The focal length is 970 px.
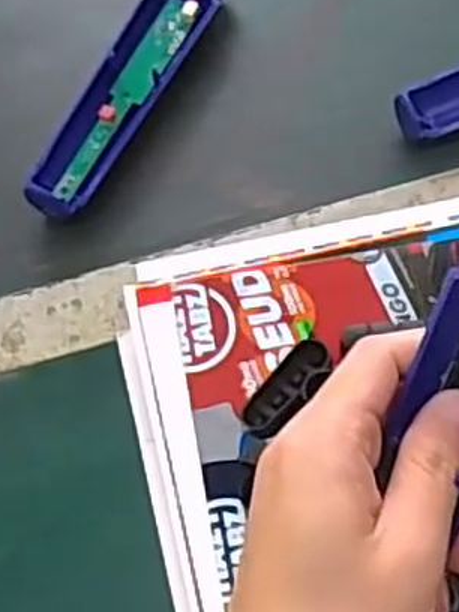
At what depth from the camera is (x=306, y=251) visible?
43.9 centimetres

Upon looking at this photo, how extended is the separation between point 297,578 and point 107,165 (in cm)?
26.9

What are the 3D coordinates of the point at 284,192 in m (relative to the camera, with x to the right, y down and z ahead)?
(0.027, -0.056, 0.478)

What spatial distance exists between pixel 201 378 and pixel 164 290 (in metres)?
0.044

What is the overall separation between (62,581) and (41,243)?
0.531 ft

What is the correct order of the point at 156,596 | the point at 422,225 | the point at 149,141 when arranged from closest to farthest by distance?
the point at 156,596 < the point at 422,225 < the point at 149,141

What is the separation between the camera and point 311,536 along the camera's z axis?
0.904 ft

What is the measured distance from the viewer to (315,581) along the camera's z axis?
27.0 centimetres

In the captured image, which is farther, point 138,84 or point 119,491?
point 138,84

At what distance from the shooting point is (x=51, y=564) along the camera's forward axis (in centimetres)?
39.7

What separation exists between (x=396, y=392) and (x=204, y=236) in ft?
0.611

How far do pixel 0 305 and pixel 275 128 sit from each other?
0.532ft

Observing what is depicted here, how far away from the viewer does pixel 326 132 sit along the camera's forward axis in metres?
0.494

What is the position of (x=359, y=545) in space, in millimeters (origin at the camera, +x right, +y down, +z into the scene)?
(37, 67, 273)

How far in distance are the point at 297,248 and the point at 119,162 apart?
107mm

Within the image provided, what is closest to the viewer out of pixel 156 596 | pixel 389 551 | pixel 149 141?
pixel 389 551

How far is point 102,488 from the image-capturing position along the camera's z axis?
40.9 cm

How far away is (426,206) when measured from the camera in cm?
45.0

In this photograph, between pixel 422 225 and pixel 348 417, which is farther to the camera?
pixel 422 225

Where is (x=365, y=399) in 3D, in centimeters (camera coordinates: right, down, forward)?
(4.2, 2.9, 29.6)

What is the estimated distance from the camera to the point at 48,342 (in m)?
0.444

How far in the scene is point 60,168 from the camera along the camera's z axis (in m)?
0.482

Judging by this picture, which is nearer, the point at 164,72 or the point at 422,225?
the point at 422,225
